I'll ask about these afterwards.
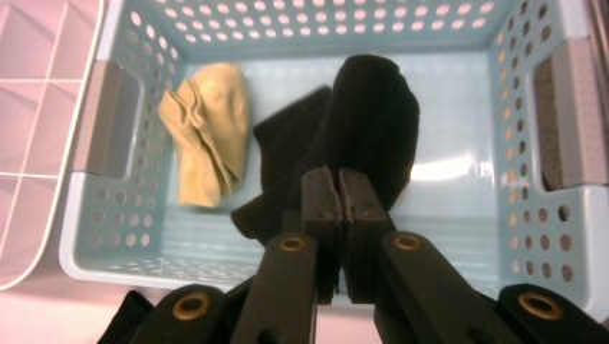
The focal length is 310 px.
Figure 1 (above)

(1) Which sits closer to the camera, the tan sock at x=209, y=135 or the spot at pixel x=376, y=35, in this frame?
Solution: the tan sock at x=209, y=135
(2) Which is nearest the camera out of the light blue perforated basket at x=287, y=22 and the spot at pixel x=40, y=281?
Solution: the light blue perforated basket at x=287, y=22
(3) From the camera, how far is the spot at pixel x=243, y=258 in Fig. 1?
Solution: approximately 0.254 m
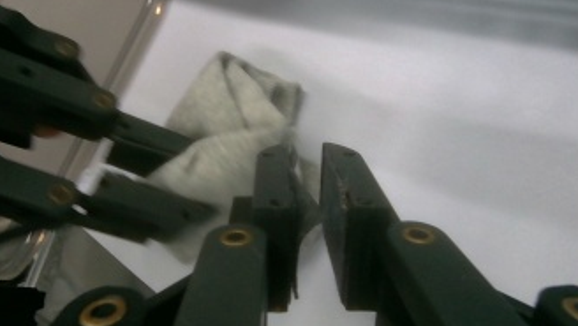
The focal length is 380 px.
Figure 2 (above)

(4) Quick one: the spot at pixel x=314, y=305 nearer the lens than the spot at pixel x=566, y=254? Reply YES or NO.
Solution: NO
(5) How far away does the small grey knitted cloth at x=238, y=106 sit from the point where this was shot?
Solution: approximately 0.134 m
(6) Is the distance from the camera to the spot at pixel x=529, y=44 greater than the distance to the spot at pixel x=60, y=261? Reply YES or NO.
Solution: NO
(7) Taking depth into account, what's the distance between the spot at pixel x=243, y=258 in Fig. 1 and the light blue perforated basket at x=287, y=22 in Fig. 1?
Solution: approximately 0.192 m
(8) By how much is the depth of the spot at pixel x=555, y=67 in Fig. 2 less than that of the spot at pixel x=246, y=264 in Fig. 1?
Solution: 0.125 m
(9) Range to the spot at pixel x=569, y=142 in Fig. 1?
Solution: approximately 0.163 m
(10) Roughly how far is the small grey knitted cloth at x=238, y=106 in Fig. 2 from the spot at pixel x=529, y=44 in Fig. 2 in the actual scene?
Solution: approximately 0.102 m
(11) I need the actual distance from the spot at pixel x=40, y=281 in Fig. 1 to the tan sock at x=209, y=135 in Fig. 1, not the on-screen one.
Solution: approximately 0.230 m
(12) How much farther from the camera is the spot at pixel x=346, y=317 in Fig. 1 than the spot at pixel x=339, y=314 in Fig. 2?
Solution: 0.088 m
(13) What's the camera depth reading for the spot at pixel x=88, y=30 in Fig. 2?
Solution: approximately 0.255 m
